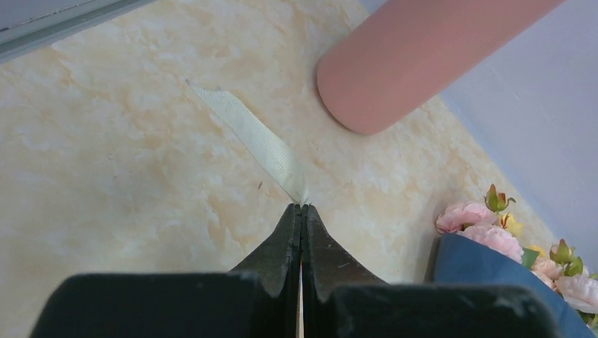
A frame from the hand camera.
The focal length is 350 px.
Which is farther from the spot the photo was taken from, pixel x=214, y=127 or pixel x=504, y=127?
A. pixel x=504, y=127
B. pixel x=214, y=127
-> A
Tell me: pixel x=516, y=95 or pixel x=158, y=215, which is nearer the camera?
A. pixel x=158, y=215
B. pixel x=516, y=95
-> A
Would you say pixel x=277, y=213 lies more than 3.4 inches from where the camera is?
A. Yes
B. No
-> A
